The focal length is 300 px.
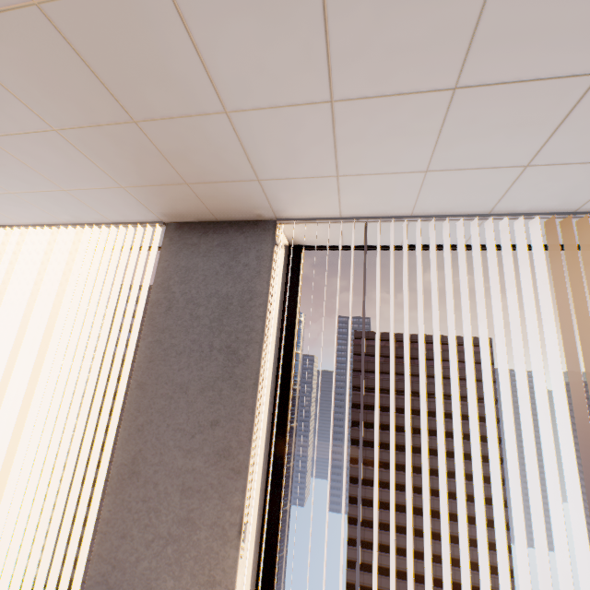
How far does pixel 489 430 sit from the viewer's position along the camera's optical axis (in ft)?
162

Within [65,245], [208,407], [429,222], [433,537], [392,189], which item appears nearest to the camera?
[392,189]

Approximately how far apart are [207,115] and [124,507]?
244cm

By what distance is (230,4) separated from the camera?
99 centimetres

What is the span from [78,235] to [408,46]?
10.6ft

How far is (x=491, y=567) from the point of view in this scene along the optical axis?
44438 millimetres

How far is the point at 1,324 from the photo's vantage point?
7756 cm

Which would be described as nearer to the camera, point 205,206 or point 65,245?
point 205,206

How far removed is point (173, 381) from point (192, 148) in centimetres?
155

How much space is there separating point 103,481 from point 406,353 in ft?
219

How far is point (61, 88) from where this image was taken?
1.36 metres

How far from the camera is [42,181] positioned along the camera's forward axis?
82.4 inches

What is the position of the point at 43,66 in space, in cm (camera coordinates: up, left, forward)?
(98, 108, 126)

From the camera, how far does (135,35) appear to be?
1.11 m

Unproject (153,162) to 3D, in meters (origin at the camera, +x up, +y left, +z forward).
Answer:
(0.81, 0.86, 1.80)

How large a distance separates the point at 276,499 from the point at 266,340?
1.20m

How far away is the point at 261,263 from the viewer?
2.26m

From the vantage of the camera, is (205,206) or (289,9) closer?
(289,9)

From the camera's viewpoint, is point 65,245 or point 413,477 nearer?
point 65,245

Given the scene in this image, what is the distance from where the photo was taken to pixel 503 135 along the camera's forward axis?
1.40 m

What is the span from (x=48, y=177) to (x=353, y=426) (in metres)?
58.2

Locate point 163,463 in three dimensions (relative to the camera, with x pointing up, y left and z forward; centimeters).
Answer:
(-113, 88, 198)

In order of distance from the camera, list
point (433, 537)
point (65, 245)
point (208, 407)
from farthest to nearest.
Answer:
point (433, 537) > point (65, 245) > point (208, 407)
